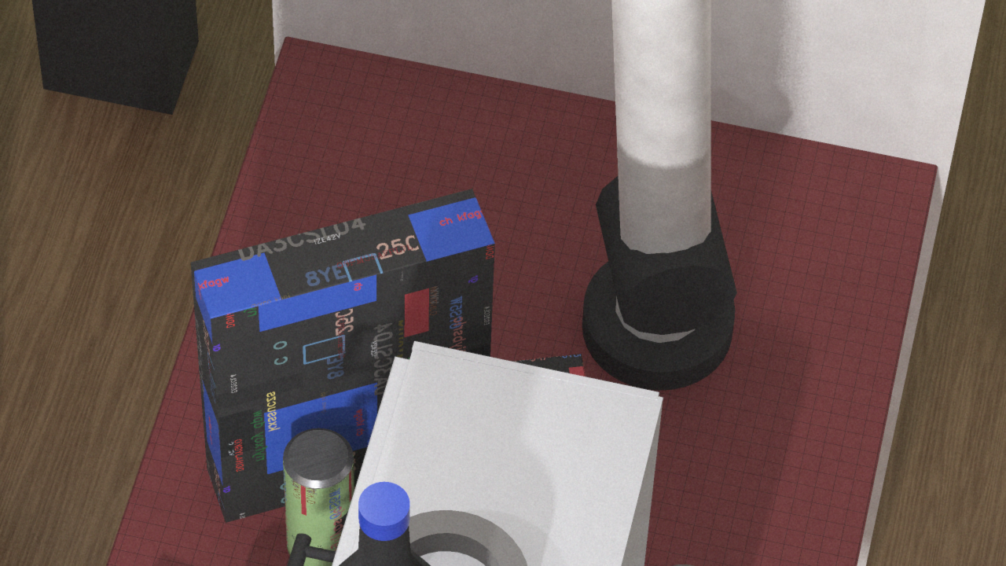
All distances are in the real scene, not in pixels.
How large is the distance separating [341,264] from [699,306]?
34.5 centimetres

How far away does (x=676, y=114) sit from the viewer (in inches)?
105.31

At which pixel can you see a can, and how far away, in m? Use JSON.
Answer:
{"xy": [317, 488], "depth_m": 2.729}

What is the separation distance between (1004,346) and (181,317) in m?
0.917

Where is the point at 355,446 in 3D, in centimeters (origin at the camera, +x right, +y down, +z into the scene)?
(-11.4, 12.6, 283.1)

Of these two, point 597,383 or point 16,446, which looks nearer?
point 597,383

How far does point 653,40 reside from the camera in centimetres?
260.0

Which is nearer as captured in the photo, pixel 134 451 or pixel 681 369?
pixel 681 369

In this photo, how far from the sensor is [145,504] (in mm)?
2868

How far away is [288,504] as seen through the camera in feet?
9.094

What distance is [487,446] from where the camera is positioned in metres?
2.504

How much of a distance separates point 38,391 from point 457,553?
1.626 m

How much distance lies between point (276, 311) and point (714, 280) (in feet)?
1.247

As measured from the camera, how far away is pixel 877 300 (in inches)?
117.93

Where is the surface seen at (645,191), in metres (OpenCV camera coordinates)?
(0.108, -0.069, 2.757)

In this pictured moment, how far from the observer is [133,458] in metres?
3.962

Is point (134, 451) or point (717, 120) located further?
point (134, 451)

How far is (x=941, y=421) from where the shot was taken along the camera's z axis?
158.07 inches
